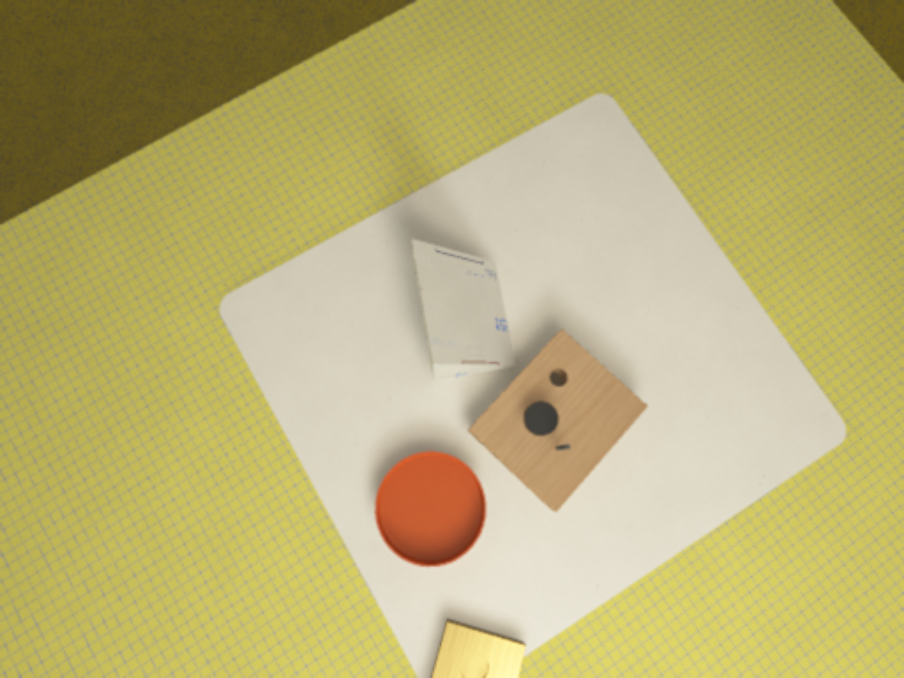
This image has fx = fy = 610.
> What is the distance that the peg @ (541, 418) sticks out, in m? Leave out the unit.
0.01
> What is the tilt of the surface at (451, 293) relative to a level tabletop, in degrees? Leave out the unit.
51
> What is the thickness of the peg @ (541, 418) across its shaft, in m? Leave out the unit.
0.03
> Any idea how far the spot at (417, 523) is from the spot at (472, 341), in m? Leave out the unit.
0.17
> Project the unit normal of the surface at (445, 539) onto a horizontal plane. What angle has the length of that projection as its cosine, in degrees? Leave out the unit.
90
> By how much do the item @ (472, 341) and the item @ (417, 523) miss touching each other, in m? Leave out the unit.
0.07
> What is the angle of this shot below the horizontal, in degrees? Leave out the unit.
78
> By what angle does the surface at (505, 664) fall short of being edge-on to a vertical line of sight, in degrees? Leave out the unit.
90
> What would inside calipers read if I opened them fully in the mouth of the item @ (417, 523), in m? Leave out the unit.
0.10
